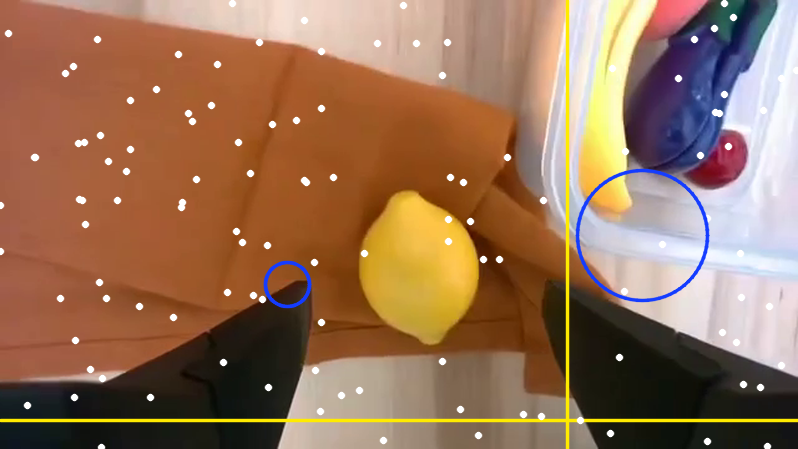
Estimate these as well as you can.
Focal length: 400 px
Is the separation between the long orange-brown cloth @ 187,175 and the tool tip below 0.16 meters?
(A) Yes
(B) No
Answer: A
